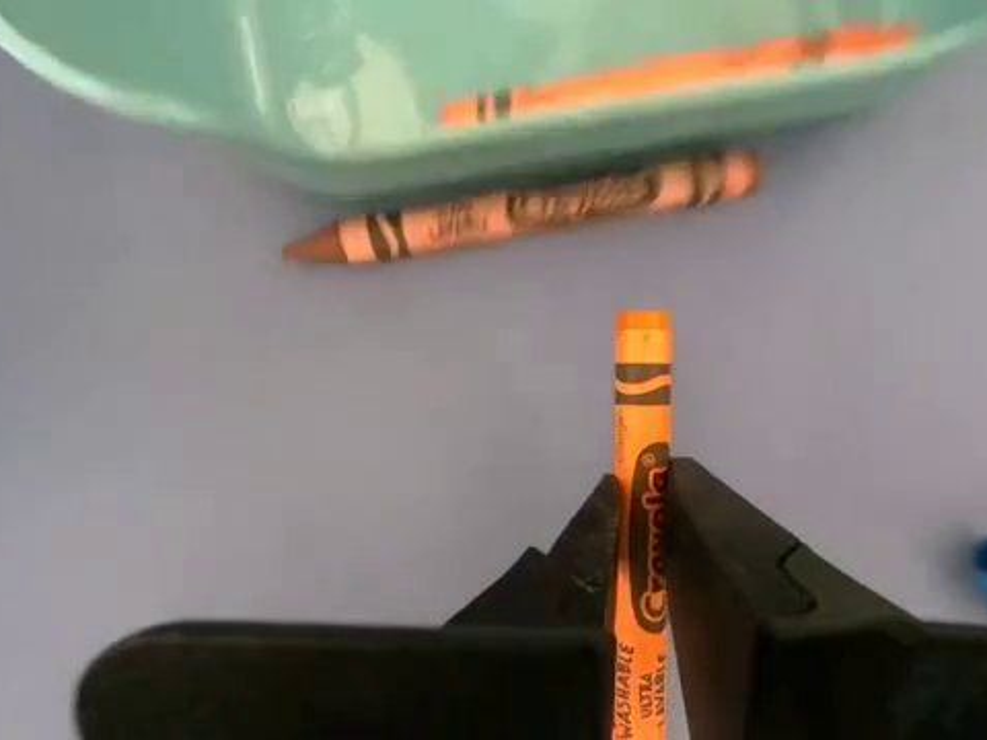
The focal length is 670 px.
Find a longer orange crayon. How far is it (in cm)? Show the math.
Location: (671, 72)
Edge pixels: (443, 112), (914, 31)
Size in pixels = √((914 − 443)² + (112 − 31)²) = 478 px
Physical size ≈ 9.4 cm
Distance from the camera = focal length × physical size / size in pixels = 670 × 9.4 / 478 = 13.2 cm
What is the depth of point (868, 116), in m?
0.14
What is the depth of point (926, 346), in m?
0.13
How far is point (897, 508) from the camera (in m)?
0.13
